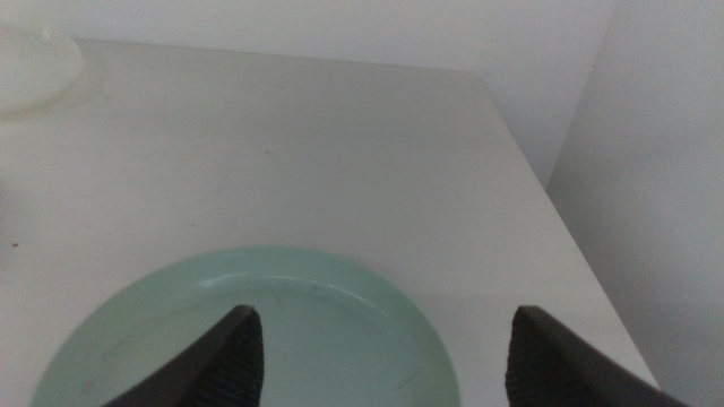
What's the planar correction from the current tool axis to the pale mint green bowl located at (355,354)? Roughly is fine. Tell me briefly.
Just 10 mm to the left and 94 mm down.
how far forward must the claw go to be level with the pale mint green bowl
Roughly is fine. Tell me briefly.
About 120 mm along the axis.
